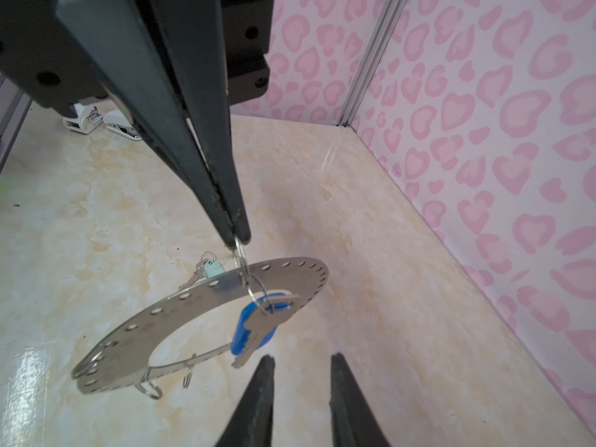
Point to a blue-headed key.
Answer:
(256, 329)

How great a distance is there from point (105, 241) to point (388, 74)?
2.361 ft

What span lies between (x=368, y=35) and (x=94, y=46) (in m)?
0.774

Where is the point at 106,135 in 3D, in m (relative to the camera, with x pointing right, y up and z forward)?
(-0.329, 0.141, 0.439)

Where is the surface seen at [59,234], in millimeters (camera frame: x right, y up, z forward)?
(-290, -12, 311)

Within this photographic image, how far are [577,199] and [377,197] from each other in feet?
1.032

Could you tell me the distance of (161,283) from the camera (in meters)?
0.311

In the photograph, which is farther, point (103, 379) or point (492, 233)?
point (492, 233)

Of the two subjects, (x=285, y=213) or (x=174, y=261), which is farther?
(x=285, y=213)

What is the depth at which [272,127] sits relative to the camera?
24.74 inches

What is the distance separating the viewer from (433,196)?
0.586 meters

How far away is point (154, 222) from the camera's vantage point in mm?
362

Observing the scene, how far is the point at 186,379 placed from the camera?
25.6 cm

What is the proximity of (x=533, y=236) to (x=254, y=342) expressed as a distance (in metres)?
0.523

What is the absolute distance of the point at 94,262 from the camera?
303mm

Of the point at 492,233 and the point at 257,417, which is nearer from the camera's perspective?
the point at 257,417

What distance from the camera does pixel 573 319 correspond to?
0.389m

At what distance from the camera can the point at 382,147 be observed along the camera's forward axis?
0.712 meters
